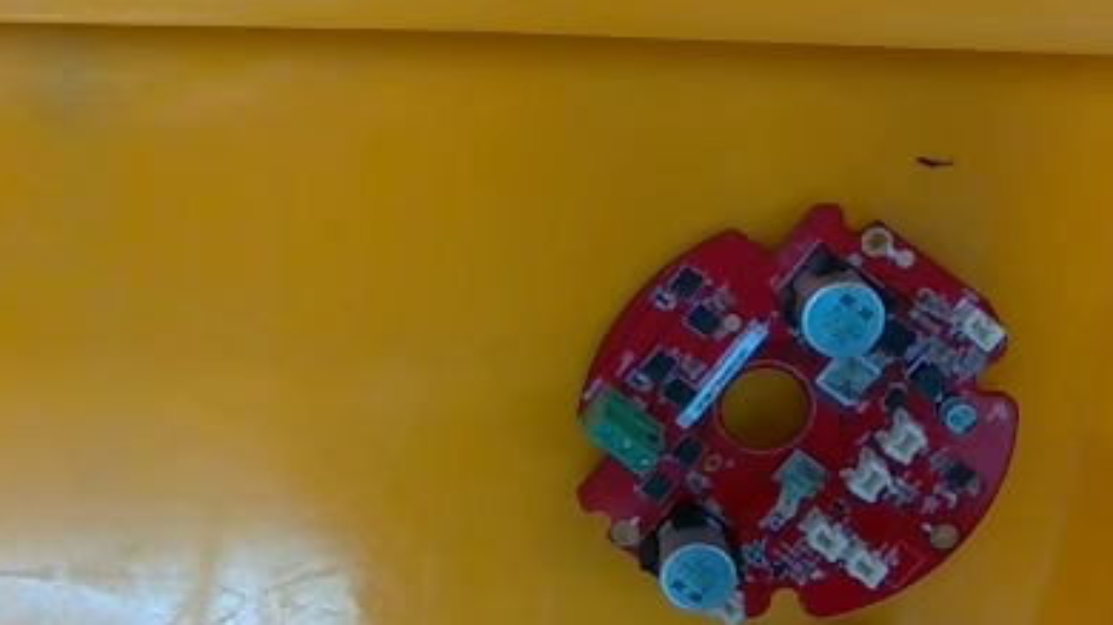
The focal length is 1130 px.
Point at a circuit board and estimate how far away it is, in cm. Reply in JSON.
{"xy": [894, 449], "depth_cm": 24.0}
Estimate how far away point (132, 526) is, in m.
0.258
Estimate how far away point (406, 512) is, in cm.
25.8
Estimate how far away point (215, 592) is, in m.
0.265
